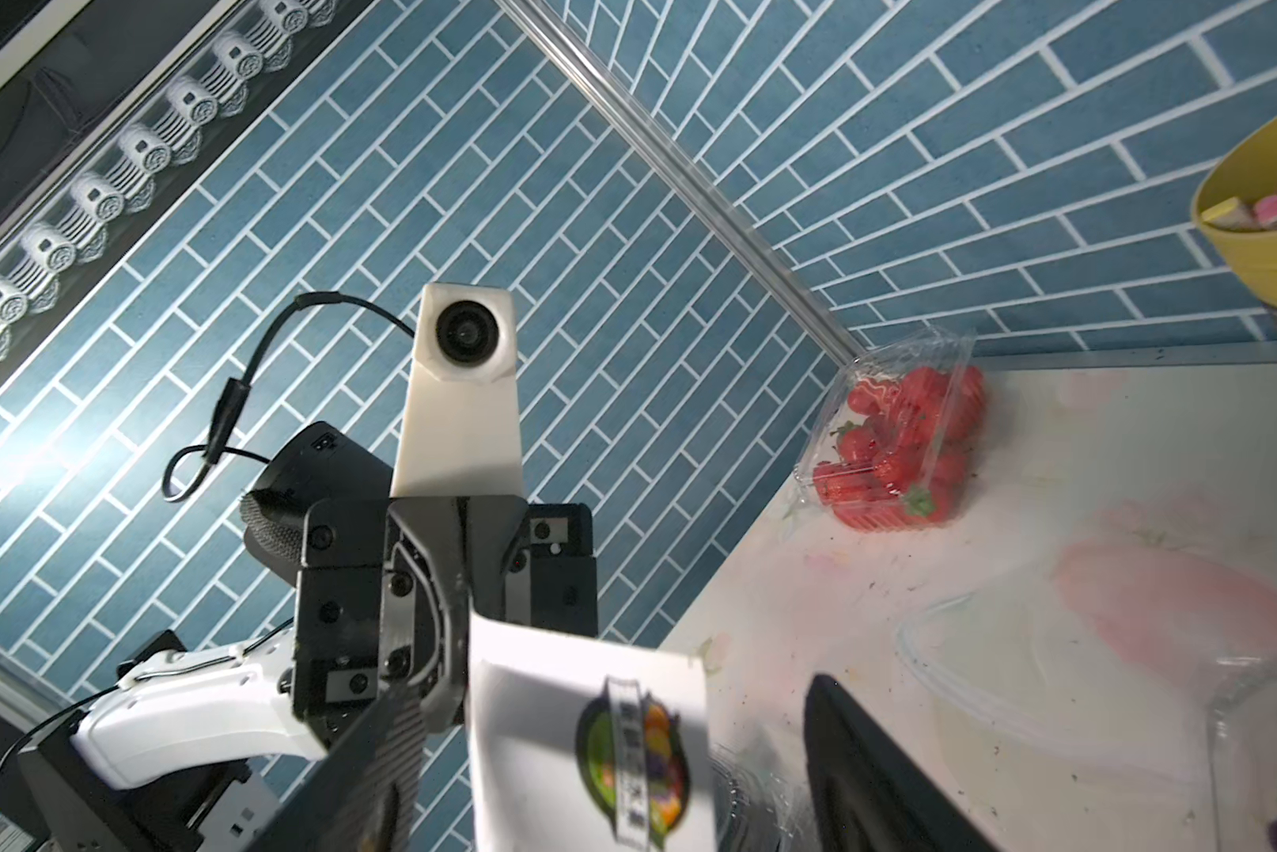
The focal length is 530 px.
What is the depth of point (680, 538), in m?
0.783
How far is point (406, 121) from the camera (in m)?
0.712
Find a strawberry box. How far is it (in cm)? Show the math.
Location: (883, 467)
Edge pixels: (867, 531), (918, 334)
Apparent size = sqrt((918 - 867)^2 + (531 - 334)^2) = 203 px
Real size: about 20.3 cm
Distance from the camera = focal length * real size / apparent size = 530 * 20.3 / 203 = 53.0 cm
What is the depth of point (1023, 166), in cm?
42.2
